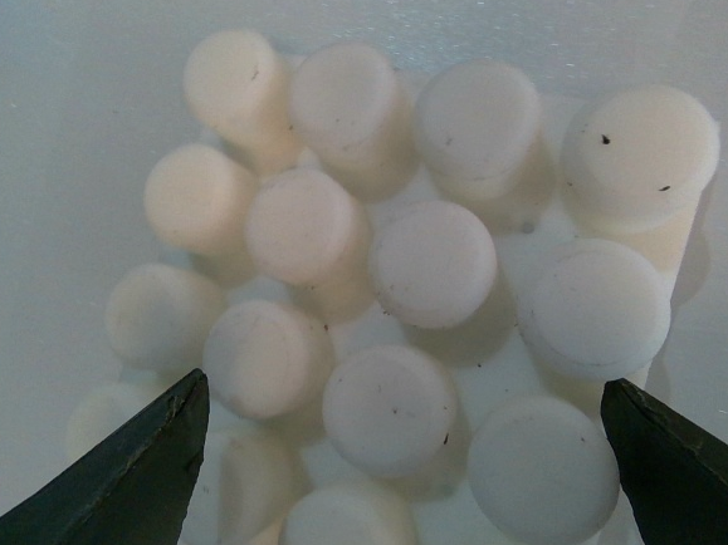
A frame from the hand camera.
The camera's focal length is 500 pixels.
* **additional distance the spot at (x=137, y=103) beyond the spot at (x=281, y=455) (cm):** 4.7
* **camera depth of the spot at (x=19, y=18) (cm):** 18.2
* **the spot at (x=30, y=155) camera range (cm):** 17.4
